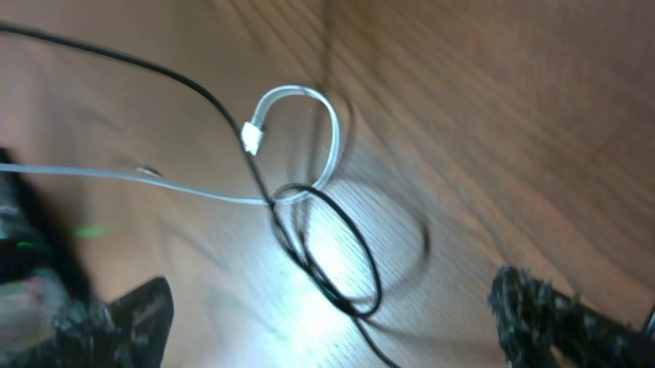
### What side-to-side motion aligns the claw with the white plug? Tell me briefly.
Probably 0.069 m to the left.

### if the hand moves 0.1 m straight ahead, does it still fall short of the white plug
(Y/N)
Y

